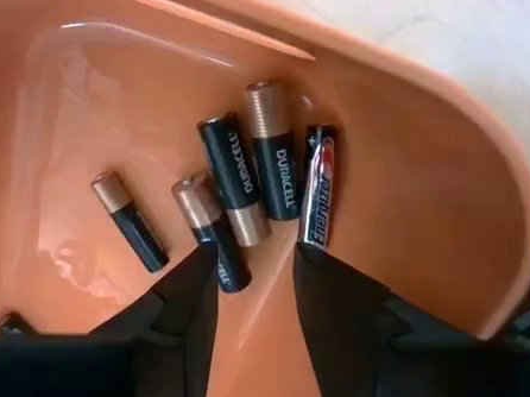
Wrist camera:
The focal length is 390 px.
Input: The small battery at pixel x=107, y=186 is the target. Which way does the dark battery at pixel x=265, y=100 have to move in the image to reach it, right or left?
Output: Left
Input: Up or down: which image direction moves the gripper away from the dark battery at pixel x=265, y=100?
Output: Down
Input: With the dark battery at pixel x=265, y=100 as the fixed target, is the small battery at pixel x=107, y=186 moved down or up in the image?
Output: Up
